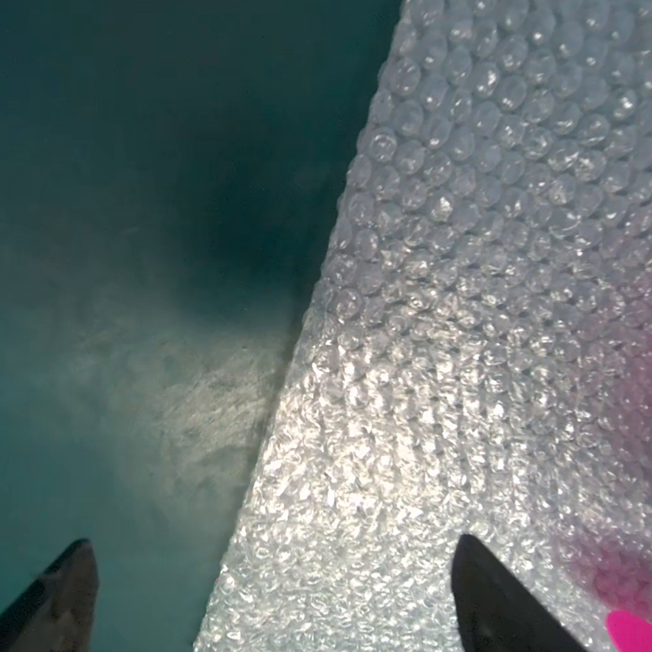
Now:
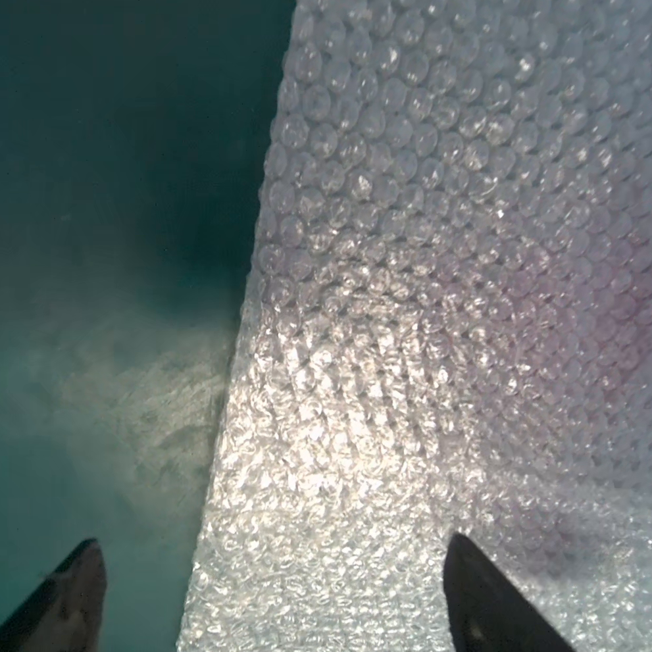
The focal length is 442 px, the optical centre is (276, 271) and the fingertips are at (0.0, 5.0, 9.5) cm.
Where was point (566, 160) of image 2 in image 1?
out of view
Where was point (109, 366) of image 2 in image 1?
[158, 378]
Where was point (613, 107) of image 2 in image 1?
out of view
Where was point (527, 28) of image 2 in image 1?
[633, 65]
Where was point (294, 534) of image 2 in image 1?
[325, 551]
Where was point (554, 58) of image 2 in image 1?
out of view
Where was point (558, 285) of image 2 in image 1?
[630, 334]
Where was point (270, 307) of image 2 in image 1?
[334, 317]
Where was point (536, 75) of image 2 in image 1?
[637, 115]
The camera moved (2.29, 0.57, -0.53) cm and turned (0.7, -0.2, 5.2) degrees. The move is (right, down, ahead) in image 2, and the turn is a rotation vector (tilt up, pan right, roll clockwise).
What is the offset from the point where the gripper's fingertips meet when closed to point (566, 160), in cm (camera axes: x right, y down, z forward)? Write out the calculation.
Same point in image 1: out of view, so can't triangulate
Depth by eye ≈ 14.6 cm
Right of the camera ≈ 9.6 cm
Down from the camera ≈ -3.5 cm
Offset = (right, down, depth) − fingertips = (9.6, -3.5, 14.6) − (0.0, 5.0, 9.5) = (9.6, -8.5, 5.1) cm
Between the fingers? no
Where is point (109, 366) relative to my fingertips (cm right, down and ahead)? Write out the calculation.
Same point in image 1: (158, 378)
Lens distortion: small
Without the rotation = (158, 378) rotated by (-0.7, 0.2, -5.2) degrees = (170, 394)
Disparity in x = 170 − 109 = 61 px
Pixels from centre = 170 − 276 = -106 px
Depth = (focal length × move right − pixels from centre × move ahead) ÷ disparity = (442 × 2.29 − (-106) × (-0.53)) ÷ 61 = (1012.18 − 56.18) ÷ 61 = 956 ÷ 61 = 15.7 cm
Right of the camera ≈ -5.9 cm
Down from the camera ≈ 3.1 cm
Offset = (right, down, depth) − fingertips = (-5.9, 3.1, 15.7) − (0.0, 5.0, 9.5) = (-5.9, -1.9, 6.2) cm
Between the fingers? no
